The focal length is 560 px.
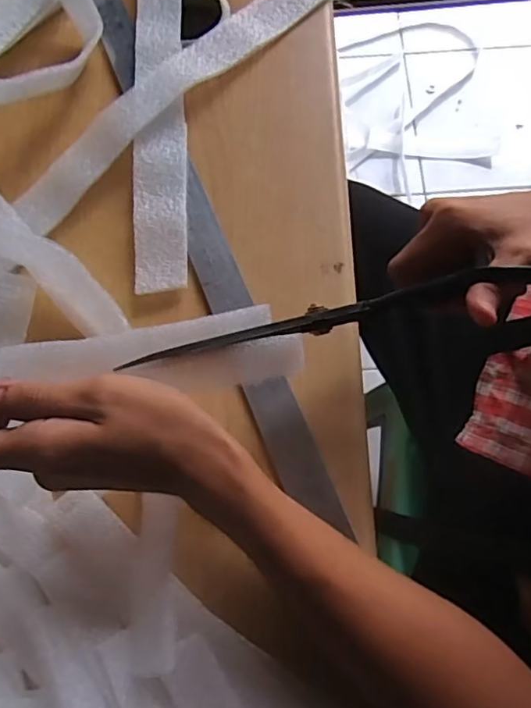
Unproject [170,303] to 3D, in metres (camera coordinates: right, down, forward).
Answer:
(-0.066, -0.036, 0.387)

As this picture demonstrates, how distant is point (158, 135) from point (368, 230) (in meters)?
0.308

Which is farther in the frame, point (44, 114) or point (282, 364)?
point (44, 114)

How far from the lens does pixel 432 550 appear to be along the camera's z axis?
506 millimetres

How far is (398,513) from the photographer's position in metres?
0.565

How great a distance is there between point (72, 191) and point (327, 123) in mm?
199

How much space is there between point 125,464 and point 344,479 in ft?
0.478

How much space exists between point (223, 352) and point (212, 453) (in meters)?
0.056

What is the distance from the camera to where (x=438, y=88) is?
132.4 cm

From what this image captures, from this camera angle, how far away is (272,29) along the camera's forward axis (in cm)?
44.8

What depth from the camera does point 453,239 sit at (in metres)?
0.319

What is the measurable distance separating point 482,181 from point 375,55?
0.416 metres

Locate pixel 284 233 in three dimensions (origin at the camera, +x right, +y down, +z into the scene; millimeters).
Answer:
(13, -88, 401)

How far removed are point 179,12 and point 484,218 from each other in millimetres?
316

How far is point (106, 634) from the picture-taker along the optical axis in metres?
0.308

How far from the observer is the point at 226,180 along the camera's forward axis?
16.41 inches

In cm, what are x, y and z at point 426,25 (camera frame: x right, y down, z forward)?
(40.1, -82.3, 138.2)

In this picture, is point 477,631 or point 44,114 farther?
point 44,114

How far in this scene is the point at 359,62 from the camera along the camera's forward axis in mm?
1338

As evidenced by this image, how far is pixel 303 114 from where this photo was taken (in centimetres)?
43.0
